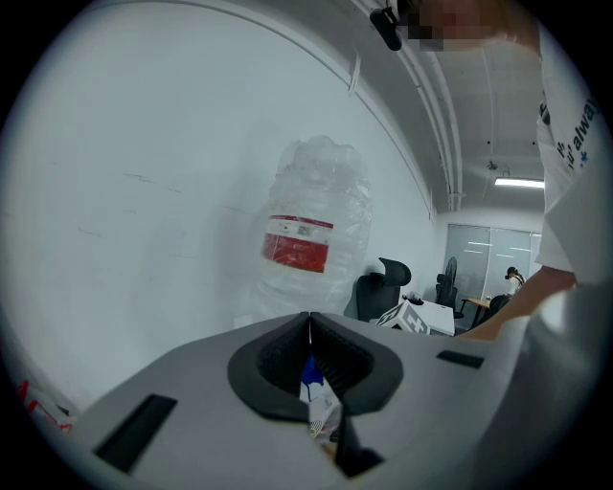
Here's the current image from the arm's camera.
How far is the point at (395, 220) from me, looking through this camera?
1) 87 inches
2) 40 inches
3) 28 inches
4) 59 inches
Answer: 2) 40 inches
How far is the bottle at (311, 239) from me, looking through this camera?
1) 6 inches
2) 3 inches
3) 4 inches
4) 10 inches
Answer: 4) 10 inches
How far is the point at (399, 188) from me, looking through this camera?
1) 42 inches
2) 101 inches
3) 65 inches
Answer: 1) 42 inches
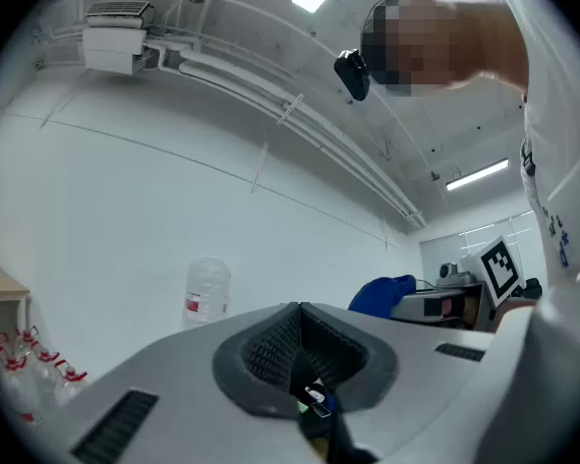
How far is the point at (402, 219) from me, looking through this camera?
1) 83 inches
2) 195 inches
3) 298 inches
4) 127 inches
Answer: 4) 127 inches
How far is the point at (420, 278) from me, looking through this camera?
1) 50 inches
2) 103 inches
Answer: 2) 103 inches
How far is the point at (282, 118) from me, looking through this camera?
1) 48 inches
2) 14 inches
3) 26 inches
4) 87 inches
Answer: 1) 48 inches
